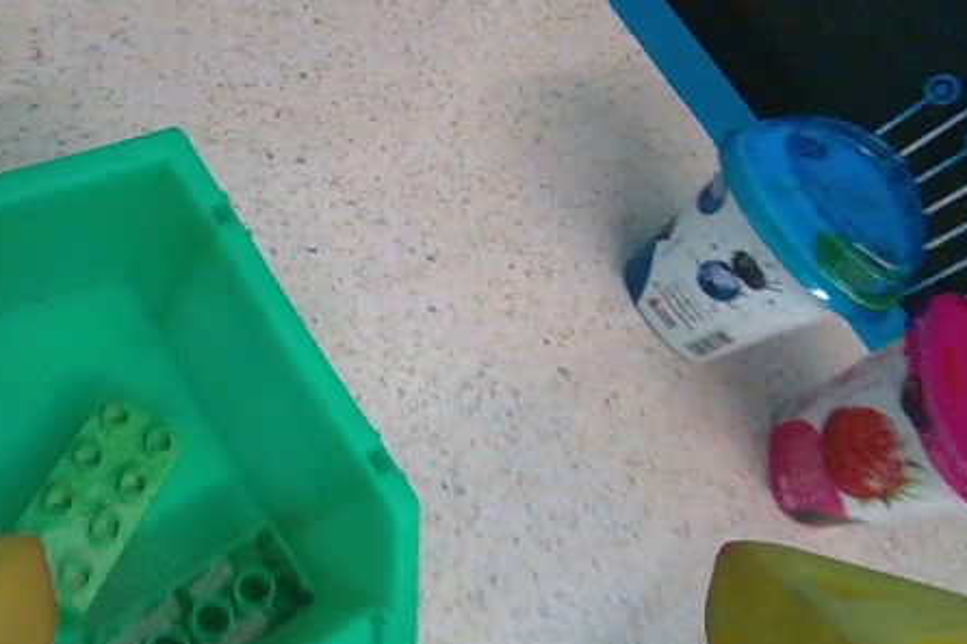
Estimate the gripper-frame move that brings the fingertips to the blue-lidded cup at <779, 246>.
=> Right: 162 millimeters / down: 71 millimeters / forward: 246 millimeters.
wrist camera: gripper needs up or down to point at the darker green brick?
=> Down.
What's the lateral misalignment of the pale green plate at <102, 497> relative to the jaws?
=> Left: 86 millimeters.
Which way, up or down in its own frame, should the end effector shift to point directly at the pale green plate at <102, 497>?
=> Down.
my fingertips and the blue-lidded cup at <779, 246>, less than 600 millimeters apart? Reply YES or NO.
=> YES.
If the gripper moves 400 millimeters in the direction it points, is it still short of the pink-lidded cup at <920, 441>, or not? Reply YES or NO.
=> NO.
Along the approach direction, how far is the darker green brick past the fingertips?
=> 116 millimeters.
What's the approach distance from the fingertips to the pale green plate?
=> 133 millimeters.
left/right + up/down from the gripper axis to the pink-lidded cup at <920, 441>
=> Right: 214 millimeters / down: 135 millimeters.
